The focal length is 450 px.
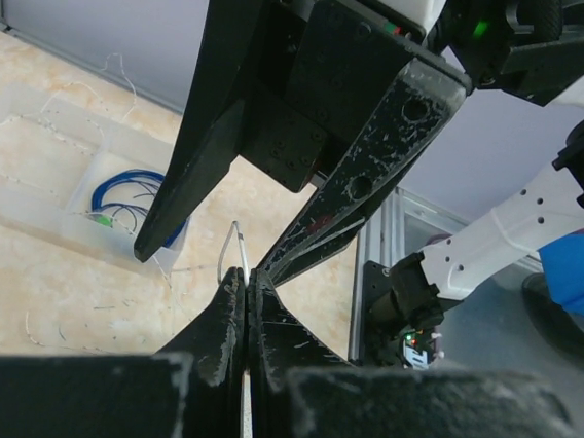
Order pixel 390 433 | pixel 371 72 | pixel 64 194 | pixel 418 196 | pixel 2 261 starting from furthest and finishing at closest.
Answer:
pixel 418 196 → pixel 64 194 → pixel 2 261 → pixel 371 72 → pixel 390 433

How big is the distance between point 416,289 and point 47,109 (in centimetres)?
56.9

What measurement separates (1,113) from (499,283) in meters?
0.89

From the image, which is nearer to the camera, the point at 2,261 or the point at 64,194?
the point at 2,261

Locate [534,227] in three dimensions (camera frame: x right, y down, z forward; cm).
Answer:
(24.8, 0.9, 48.1)

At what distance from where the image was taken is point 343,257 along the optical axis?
0.74 meters

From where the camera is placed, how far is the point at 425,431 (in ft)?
0.10

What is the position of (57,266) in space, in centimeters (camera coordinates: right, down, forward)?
(-28.4, 5.8, 50.9)

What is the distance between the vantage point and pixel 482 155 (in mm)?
832

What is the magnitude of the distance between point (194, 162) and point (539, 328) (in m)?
0.87

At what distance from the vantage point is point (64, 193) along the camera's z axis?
56.4 centimetres

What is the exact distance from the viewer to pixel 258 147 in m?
0.21

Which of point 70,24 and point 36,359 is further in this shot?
point 70,24

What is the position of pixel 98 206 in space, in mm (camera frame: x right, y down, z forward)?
(-259, -17, 570)

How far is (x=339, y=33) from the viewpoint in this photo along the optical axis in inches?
6.08

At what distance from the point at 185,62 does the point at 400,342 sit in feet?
1.91

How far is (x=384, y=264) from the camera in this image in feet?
2.53

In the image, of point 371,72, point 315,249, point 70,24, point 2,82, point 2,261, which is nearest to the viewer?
point 371,72

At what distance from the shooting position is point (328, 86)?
0.17m

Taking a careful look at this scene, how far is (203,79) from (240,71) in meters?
0.02

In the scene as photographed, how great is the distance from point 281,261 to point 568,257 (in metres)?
0.79

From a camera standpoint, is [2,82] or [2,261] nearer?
[2,261]

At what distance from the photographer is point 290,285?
657mm
